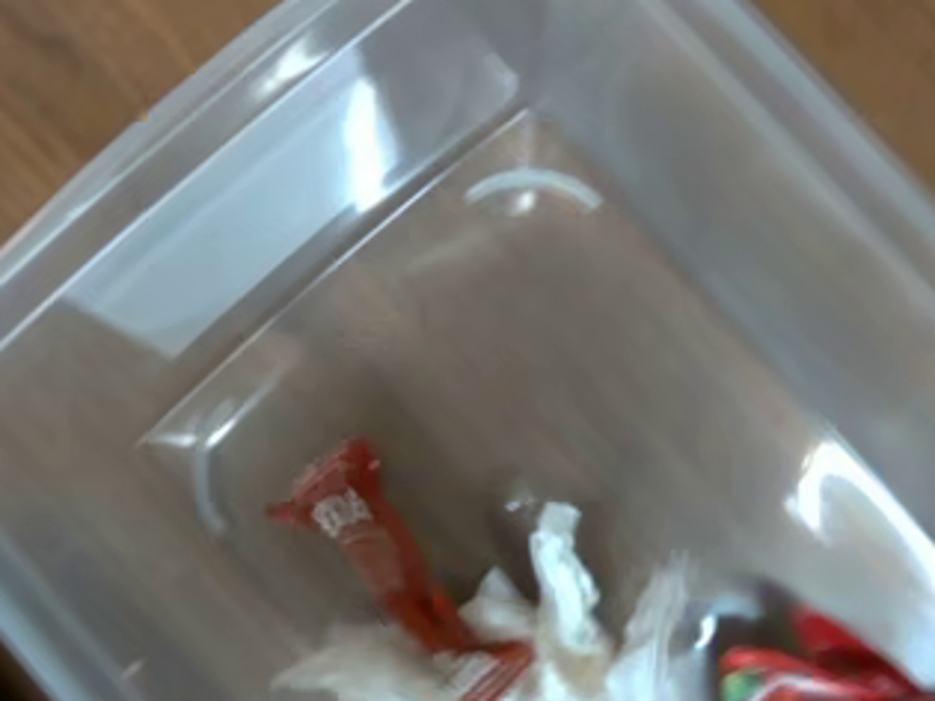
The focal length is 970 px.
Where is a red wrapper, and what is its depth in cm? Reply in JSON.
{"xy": [333, 506], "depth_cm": 27.8}
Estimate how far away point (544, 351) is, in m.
0.28
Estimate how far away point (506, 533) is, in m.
0.28
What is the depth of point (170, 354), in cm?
25.2
